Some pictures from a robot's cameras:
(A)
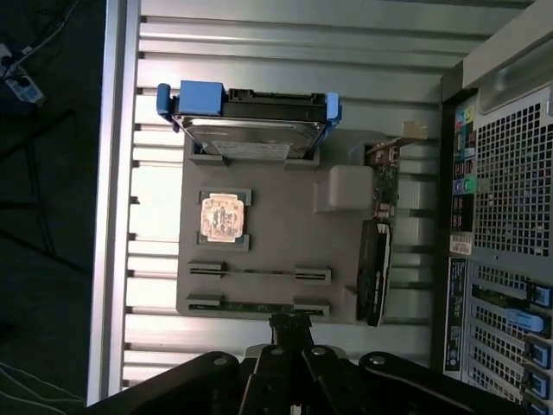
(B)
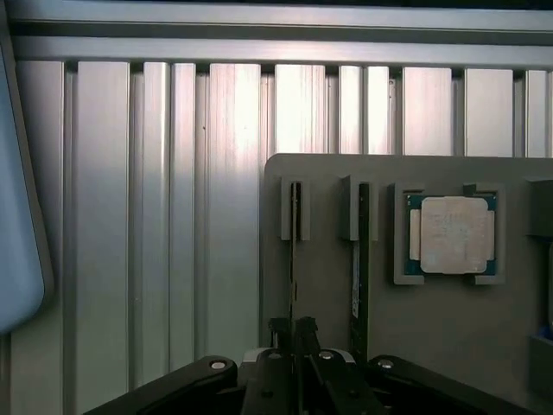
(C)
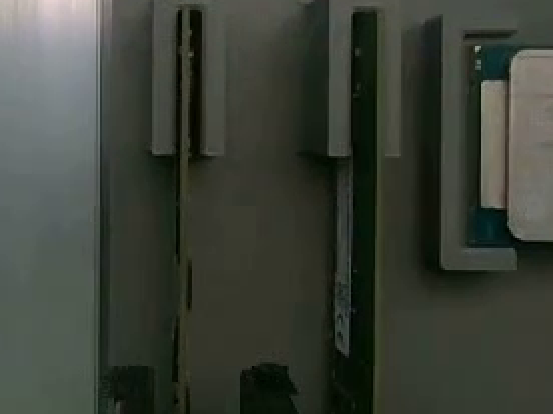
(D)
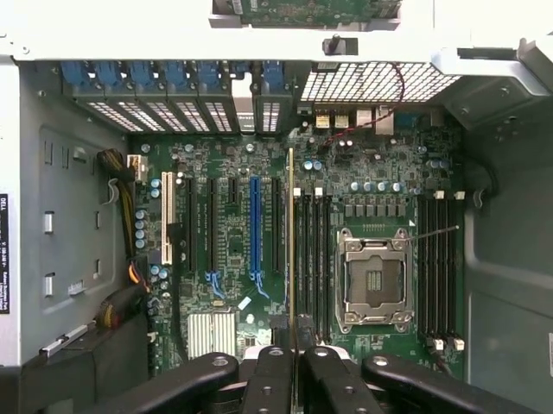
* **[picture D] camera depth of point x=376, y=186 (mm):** 330
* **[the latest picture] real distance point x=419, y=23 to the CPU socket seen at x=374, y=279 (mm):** 273
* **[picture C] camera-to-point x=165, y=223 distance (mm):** 185
